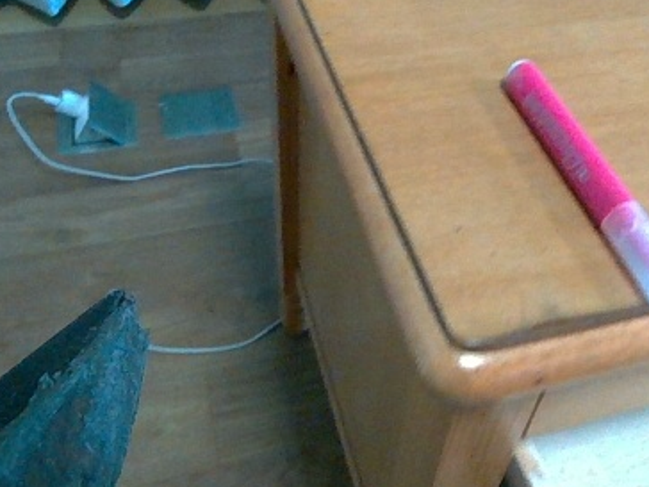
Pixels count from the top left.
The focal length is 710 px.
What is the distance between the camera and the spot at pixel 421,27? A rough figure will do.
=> It's 39 cm away.
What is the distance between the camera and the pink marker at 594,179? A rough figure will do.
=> It's 28 cm away.
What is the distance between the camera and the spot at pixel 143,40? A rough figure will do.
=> It's 140 cm away.
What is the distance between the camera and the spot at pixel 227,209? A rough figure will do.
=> It's 106 cm away.
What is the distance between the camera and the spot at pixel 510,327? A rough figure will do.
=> It's 25 cm away.
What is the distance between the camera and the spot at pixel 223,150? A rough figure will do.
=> It's 115 cm away.
